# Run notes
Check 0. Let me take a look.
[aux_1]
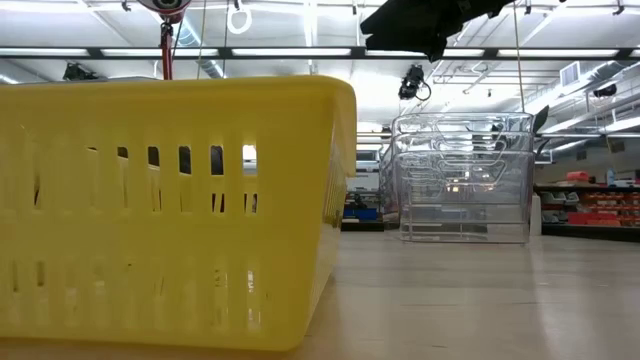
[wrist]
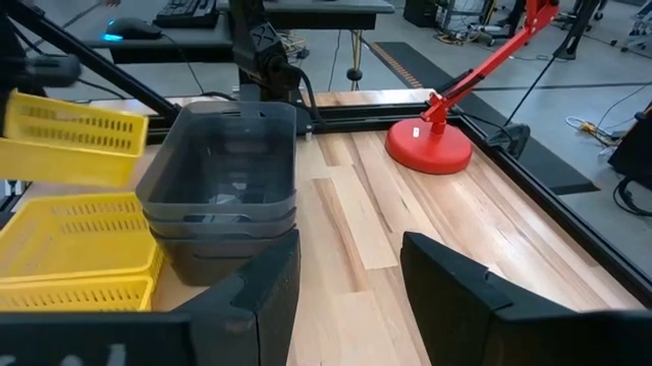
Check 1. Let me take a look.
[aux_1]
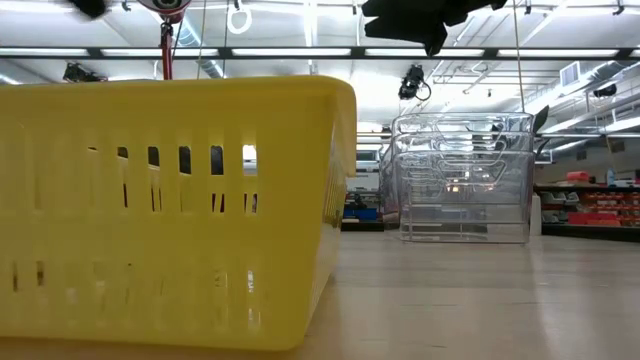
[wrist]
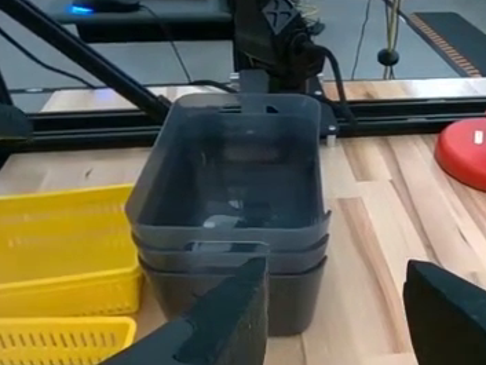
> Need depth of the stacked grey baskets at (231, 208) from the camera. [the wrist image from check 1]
489 mm
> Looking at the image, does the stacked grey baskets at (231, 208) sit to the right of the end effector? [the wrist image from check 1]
nope
